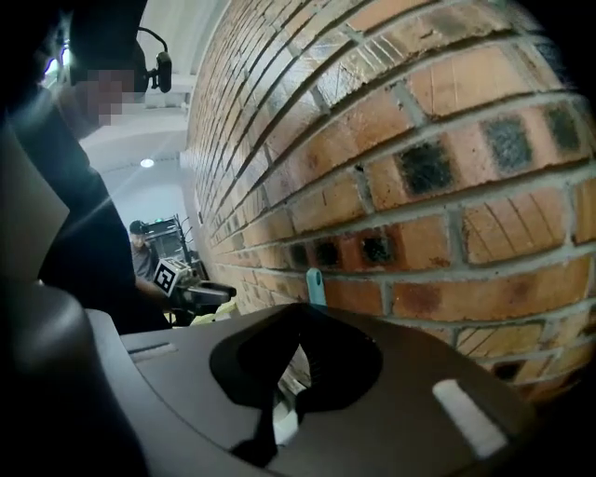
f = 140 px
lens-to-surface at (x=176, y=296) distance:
23.7 centimeters
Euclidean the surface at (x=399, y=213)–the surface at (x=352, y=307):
13.6 centimeters
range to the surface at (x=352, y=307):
17.5 centimeters
